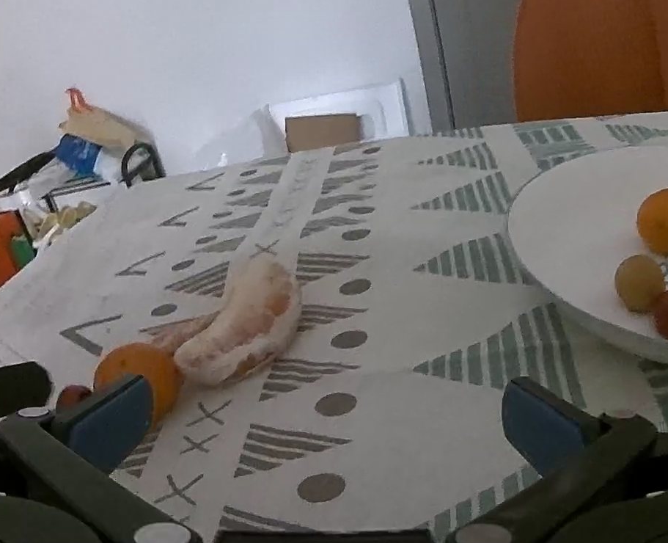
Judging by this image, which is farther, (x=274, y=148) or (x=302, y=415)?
(x=274, y=148)

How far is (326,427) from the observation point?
0.764 feet

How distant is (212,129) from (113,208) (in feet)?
4.499

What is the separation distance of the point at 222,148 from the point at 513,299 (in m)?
1.548

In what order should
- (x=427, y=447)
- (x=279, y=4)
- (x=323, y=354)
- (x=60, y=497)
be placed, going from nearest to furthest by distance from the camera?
(x=60, y=497), (x=427, y=447), (x=323, y=354), (x=279, y=4)

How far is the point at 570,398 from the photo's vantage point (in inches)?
8.31

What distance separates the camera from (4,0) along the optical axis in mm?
1708

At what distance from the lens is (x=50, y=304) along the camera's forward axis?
1.283 feet

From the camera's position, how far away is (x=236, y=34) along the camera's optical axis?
65.77 inches

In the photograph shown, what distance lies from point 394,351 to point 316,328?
5.1 cm

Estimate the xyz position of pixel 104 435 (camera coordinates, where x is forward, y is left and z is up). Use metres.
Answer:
(0.101, 0.046, -0.034)

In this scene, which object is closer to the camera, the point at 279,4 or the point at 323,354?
the point at 323,354

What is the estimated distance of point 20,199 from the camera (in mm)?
1865

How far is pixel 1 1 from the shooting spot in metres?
1.714

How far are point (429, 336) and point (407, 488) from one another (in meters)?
0.090

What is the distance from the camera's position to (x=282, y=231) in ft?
1.289

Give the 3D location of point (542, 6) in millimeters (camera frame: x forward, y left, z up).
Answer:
(638, -283, 353)
